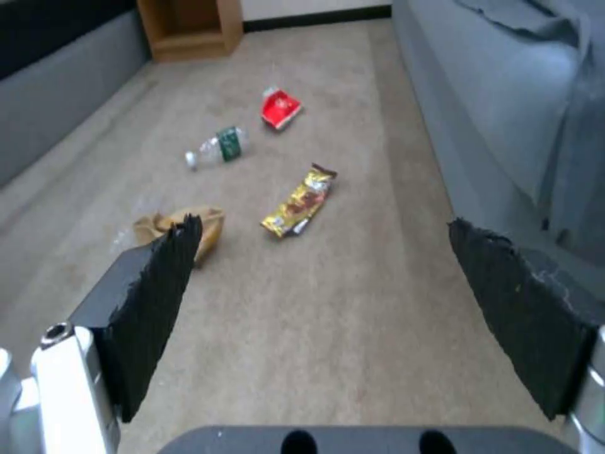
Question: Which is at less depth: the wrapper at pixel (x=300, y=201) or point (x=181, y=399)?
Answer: It's point (x=181, y=399).

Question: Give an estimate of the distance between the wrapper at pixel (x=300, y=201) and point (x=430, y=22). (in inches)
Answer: About 17.1 inches, straight-line.

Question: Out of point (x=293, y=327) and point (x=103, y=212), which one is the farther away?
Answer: That's point (x=103, y=212).

